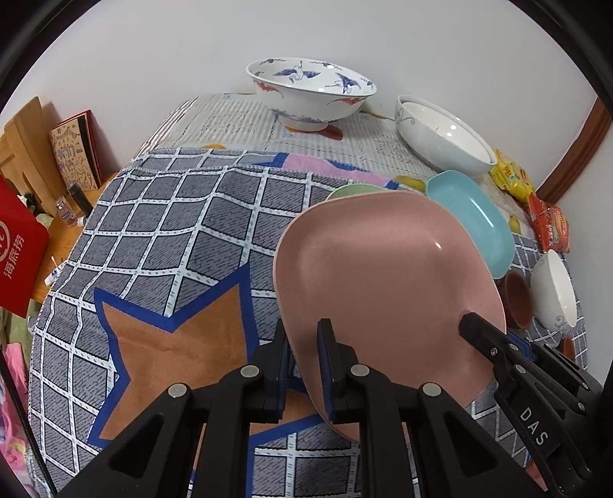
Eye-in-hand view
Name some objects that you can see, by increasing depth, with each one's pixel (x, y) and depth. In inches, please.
1. green plate: [353, 189], 8.0 in
2. white bowl: [305, 94], 8.2 in
3. white bowl: [439, 137], 9.4 in
4. light blue tray: [491, 233], 9.7 in

